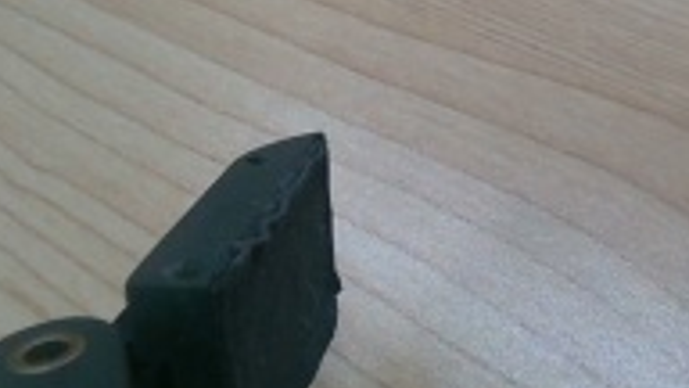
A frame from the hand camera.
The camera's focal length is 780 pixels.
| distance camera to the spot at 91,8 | 184 mm |
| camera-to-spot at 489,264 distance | 122 mm |
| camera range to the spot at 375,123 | 144 mm |
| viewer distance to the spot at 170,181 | 151 mm |
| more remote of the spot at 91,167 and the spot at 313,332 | The spot at 91,167 |
